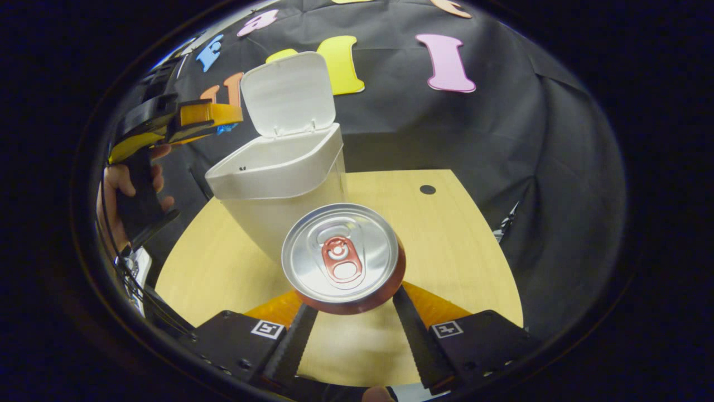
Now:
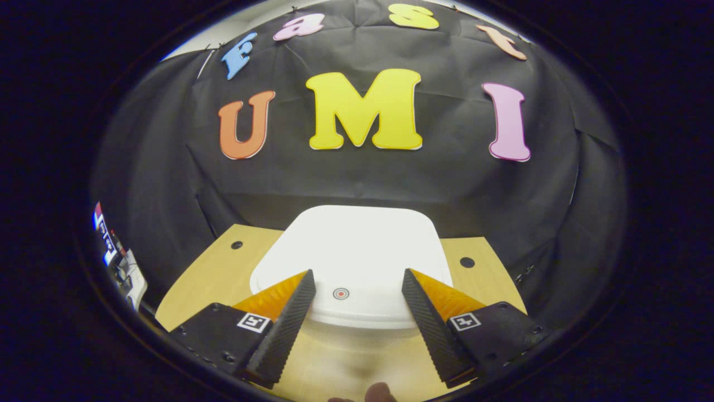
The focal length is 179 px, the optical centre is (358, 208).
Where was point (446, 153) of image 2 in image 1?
[386, 91]
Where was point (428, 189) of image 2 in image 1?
[376, 123]
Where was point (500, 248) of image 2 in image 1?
[470, 183]
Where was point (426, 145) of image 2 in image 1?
[368, 87]
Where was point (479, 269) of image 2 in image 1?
[442, 199]
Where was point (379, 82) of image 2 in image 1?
[321, 48]
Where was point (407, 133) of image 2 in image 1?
[350, 80]
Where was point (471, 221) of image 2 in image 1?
[429, 152]
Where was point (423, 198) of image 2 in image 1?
[371, 130]
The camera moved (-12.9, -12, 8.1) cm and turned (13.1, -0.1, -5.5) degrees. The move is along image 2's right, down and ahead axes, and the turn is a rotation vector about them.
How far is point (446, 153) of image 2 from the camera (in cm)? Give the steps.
Same point in image 1: (386, 91)
Lens distortion: too large to triangulate
Estimated depth ≈ 45.1 cm
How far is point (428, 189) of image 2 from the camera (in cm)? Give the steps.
Same point in image 1: (376, 123)
Lens distortion: too large to triangulate
Estimated depth ≈ 51.2 cm
